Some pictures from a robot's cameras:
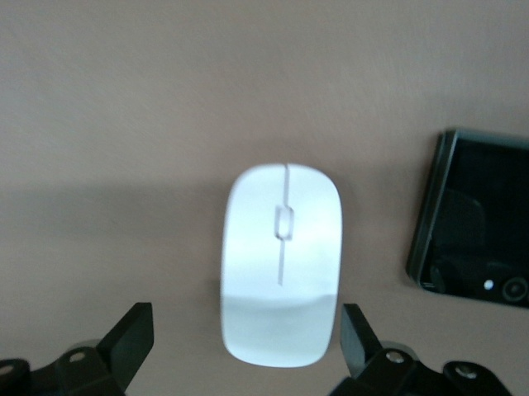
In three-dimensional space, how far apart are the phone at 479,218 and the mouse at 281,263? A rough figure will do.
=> 10cm.
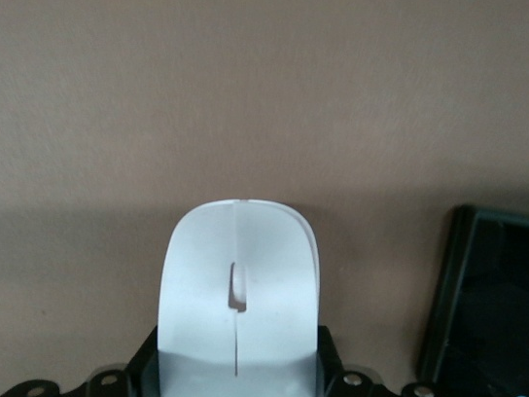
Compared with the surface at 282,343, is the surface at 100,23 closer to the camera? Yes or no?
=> No.
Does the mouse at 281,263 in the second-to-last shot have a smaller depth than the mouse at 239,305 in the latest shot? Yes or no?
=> No.
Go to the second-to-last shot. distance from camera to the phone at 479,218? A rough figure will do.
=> 16cm.
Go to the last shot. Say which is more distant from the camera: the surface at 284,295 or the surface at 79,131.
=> The surface at 79,131.
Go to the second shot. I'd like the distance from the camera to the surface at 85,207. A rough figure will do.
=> 16cm.
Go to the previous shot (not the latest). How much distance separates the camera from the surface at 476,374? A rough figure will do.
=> 9cm.
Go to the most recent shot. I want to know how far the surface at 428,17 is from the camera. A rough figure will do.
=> 15cm.
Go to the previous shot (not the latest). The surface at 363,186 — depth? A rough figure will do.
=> 17cm.
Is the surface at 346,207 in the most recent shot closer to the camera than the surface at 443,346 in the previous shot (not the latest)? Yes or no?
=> Yes.
